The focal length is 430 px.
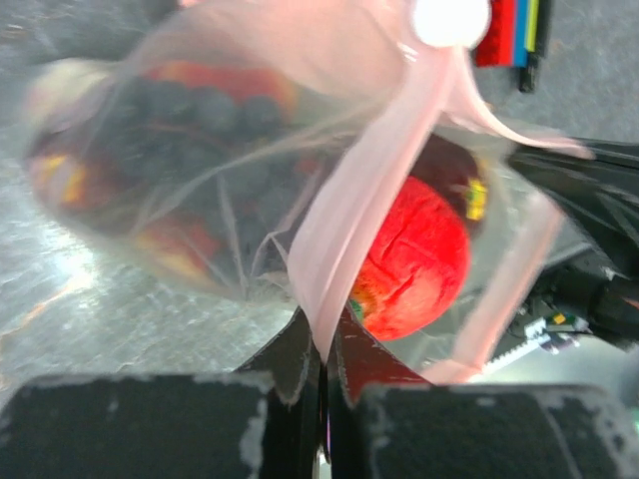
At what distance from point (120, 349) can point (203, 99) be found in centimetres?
22.5

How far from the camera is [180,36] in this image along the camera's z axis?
340 mm

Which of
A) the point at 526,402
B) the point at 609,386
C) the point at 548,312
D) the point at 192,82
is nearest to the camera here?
the point at 526,402

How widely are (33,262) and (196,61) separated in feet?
0.662

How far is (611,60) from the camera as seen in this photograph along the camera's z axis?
0.545m

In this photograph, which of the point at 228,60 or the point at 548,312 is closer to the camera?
the point at 228,60

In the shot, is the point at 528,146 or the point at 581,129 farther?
the point at 581,129

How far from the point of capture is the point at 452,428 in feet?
0.101

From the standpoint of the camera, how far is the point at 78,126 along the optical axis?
12.87 inches

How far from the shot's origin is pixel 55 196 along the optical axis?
331 mm

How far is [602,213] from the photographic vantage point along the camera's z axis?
0.171 meters

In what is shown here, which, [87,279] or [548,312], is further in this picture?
[548,312]

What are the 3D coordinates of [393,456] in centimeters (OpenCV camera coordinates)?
(0.5, 1.5, 3.0)

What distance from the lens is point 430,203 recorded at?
0.173 m

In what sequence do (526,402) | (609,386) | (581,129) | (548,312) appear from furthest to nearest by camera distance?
(609,386) → (548,312) → (581,129) → (526,402)

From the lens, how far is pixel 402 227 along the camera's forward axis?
0.559 ft

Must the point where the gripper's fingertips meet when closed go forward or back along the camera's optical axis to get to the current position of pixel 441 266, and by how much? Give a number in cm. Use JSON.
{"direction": "forward", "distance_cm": 2.5}

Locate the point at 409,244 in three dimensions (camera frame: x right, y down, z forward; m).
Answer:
(0.036, 0.002, 0.171)

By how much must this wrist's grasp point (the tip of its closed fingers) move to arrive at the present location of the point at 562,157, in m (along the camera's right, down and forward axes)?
(0.092, -0.051, 0.015)

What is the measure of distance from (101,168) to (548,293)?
56.2cm

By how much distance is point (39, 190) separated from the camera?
0.327 meters

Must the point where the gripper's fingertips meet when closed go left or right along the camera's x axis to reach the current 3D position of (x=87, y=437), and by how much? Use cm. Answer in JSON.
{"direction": "left", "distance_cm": 1.9}

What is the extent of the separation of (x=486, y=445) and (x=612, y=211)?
17.4 cm

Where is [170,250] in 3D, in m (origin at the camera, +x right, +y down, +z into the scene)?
(-0.127, 0.010, 0.371)

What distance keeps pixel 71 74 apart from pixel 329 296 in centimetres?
30.3

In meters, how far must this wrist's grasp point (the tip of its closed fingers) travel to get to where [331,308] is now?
0.032

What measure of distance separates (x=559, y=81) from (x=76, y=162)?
1.737ft
